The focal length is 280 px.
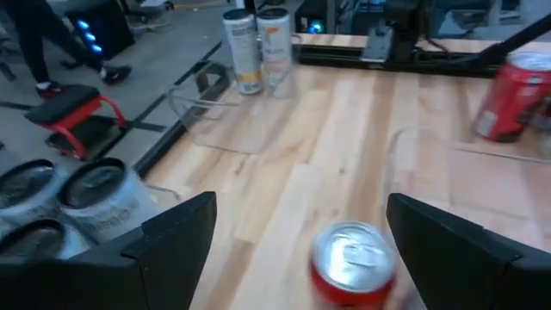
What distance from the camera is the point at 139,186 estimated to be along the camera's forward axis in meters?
0.245

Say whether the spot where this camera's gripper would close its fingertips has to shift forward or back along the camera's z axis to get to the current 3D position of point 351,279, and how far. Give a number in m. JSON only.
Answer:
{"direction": "forward", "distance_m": 0.078}

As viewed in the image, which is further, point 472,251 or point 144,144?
point 144,144

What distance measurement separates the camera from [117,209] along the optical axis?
0.222 metres

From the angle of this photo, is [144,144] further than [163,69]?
No

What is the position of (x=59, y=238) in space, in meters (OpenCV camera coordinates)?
(-0.153, 0.057, 0.193)

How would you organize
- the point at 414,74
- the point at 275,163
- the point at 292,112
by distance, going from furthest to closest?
the point at 414,74, the point at 292,112, the point at 275,163

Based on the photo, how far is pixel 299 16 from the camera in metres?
2.041

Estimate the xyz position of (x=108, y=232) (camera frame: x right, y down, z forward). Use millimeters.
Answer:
(-141, 63, 229)

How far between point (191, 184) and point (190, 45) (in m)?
2.996

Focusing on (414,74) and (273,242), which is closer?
(273,242)

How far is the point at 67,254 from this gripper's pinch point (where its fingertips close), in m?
0.179

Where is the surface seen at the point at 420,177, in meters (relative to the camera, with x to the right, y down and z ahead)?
(0.204, 0.029, 0.397)

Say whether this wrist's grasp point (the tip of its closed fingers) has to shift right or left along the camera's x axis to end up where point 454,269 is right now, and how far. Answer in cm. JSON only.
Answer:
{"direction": "right", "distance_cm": 3.6}

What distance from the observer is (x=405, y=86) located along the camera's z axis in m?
0.568

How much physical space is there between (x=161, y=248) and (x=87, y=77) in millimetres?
3351

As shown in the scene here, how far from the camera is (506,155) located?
0.408 meters

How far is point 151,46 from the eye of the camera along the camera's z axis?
10.259 feet

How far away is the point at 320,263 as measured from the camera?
0.651 feet

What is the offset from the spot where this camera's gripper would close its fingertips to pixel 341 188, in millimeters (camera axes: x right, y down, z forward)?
(80, 25, 290)

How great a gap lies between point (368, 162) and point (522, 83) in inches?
8.57

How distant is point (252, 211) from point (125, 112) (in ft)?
7.188

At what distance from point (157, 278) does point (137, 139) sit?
2068 mm

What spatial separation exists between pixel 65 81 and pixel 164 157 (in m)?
3.030

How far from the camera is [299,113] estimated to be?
1.774ft

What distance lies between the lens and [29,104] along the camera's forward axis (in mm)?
2468

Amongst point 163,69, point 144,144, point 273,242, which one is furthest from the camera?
point 163,69
